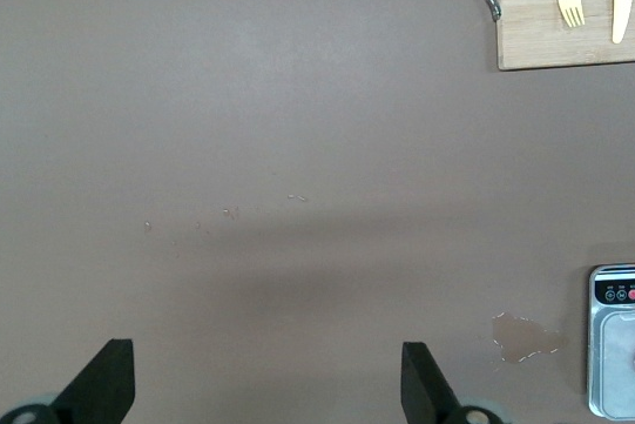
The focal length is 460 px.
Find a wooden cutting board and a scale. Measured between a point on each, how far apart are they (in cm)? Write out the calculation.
Wooden cutting board: pixel (535, 39), depth: about 54.9 cm
Scale: pixel (629, 295), depth: about 56.9 cm
Offset in the image plane: about 34.2 cm
Depth offset = 56.9 - 54.9 = 2.0 cm
Total distance = sqrt(offset in the image plane^2 + depth offset^2) = sqrt(34.2^2 + 2.0^2) = 34.3 cm
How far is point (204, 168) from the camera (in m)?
0.577
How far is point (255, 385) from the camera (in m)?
0.613
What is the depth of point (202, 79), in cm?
56.3
